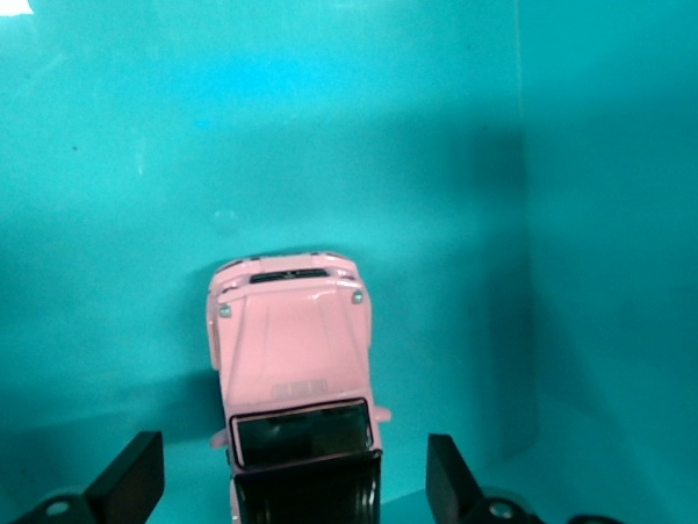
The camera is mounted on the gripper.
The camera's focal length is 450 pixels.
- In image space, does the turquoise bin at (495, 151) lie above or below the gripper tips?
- The turquoise bin at (495, 151) appears above the gripper tips in the image.
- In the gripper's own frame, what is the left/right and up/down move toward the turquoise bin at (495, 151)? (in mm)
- It's 74 millimeters to the right and 107 millimeters up.
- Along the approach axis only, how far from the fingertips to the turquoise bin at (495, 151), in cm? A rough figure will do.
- 2 centimeters or so.
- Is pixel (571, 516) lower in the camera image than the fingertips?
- Yes.
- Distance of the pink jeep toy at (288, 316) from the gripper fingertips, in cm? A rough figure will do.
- 5 centimeters away.
